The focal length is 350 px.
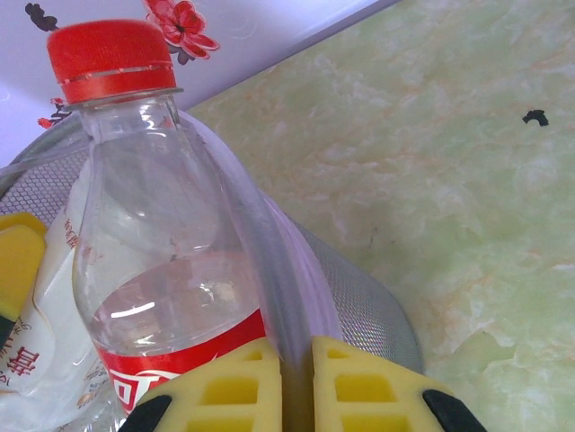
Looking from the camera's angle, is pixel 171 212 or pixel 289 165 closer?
pixel 171 212

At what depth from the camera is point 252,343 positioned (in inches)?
3.35

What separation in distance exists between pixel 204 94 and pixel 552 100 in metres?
0.492

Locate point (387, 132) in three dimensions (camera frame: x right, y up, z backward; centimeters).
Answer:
(11.2, 9.6, -40.2)

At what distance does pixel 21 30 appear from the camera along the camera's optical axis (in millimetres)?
474

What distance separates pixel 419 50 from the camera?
412mm

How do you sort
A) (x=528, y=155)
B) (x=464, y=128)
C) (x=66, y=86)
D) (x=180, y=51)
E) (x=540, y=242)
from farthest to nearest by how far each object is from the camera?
(x=180, y=51), (x=464, y=128), (x=528, y=155), (x=540, y=242), (x=66, y=86)

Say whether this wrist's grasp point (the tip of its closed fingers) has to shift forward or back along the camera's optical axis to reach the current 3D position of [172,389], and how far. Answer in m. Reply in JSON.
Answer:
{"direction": "back", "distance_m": 0.027}

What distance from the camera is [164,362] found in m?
0.096

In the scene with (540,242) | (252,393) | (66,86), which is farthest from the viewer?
(540,242)

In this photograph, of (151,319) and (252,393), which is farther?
(151,319)

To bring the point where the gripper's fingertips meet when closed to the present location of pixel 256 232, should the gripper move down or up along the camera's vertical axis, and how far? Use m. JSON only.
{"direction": "up", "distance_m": 0.032}

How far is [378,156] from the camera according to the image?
15.69 inches

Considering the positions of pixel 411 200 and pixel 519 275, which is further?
pixel 411 200

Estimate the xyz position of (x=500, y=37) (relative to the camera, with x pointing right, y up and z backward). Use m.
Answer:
(0.224, 0.190, -0.368)

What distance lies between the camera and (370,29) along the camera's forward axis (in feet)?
1.505

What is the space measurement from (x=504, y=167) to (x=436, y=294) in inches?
5.38

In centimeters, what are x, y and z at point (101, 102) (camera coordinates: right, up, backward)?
(-4.9, 3.0, -9.0)

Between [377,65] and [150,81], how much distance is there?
15.90 inches

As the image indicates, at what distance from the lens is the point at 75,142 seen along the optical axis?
0.607 feet

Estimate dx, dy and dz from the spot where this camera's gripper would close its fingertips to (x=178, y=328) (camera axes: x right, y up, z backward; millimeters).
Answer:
(-33, 6, -3)

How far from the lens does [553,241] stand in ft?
0.960

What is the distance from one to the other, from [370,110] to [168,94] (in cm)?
35.9

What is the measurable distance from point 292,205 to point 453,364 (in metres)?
0.240

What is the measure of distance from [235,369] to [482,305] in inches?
11.71

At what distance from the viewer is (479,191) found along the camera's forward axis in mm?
334

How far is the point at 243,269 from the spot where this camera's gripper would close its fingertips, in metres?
0.028
